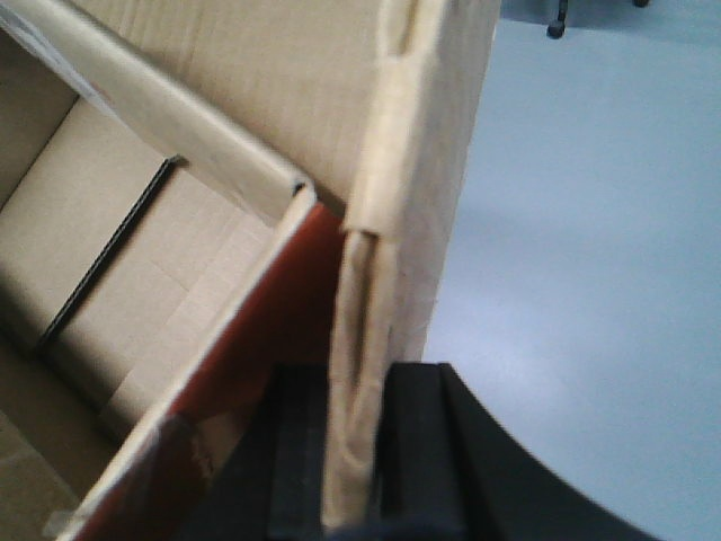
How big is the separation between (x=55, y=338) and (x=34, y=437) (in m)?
0.072

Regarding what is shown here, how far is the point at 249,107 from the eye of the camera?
0.905 feet

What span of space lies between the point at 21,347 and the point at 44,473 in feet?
0.312

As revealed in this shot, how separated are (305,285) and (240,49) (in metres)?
0.190

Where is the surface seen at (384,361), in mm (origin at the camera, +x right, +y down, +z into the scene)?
(5, 19, 95)

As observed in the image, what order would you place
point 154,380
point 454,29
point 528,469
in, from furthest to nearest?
point 154,380 > point 454,29 > point 528,469

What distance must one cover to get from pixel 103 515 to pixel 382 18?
114 millimetres

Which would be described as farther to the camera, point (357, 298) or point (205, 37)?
point (205, 37)

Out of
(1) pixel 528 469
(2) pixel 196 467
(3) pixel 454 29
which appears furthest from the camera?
(2) pixel 196 467

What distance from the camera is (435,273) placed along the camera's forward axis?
0.193 m

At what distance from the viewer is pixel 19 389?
268mm

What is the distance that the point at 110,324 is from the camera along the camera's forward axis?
0.977ft

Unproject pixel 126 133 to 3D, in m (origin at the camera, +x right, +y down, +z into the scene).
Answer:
(-0.128, -0.065, 0.310)

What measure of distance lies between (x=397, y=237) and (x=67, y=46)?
16.8cm

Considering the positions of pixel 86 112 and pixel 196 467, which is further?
pixel 86 112

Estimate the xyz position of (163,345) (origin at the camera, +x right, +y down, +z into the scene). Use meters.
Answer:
(-0.100, 0.049, 0.287)

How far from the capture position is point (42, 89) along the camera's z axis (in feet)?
1.046

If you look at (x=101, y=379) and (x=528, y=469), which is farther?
(x=101, y=379)

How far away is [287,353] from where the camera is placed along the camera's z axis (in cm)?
15.1

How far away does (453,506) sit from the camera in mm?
77

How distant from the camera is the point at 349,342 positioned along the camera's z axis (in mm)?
93

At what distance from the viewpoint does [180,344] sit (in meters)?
0.285

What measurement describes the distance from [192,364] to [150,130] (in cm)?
18.9
